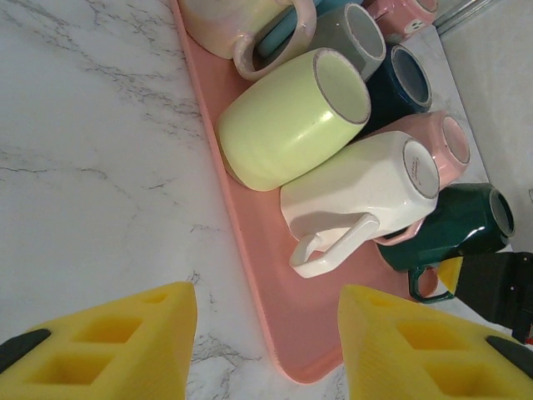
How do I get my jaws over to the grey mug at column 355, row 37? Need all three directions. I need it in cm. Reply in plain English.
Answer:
6.3 cm to the right, 5.8 cm up and 20.7 cm forward, gripper frame.
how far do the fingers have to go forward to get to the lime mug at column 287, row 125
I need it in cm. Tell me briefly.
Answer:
14.3 cm ahead.
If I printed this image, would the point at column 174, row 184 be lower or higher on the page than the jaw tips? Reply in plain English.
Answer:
In the image, the point at column 174, row 184 appears higher than the jaw tips.
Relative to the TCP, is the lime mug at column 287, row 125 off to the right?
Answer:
Yes.
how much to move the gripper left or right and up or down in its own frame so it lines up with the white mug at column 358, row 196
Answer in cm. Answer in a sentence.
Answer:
The in-plane displacement from the gripper axis to the white mug at column 358, row 196 amounts to 6.3 cm to the right and 4.0 cm down.
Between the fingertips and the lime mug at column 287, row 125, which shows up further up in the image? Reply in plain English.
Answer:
In the image, the lime mug at column 287, row 125 appears further up.
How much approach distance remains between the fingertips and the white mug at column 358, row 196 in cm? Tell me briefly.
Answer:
13.5 cm along the approach axis.
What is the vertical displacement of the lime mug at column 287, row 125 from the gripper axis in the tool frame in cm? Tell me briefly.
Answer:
About 0.9 cm up.
